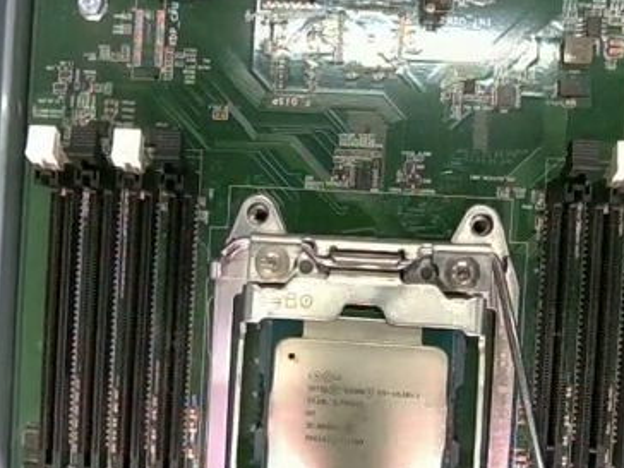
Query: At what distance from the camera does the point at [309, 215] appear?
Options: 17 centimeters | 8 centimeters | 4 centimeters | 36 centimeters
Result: 17 centimeters
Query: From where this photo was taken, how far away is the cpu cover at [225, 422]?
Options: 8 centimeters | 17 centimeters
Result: 17 centimeters
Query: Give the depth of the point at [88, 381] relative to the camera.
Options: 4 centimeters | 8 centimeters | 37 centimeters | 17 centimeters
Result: 17 centimeters
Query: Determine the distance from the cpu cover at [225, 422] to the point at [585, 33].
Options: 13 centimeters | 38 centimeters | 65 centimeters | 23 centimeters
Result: 13 centimeters
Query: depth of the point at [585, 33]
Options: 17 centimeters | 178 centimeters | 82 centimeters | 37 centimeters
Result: 17 centimeters
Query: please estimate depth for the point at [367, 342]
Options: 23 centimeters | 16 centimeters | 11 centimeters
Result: 16 centimeters
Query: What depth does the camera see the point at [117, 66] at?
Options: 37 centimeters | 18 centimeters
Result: 18 centimeters
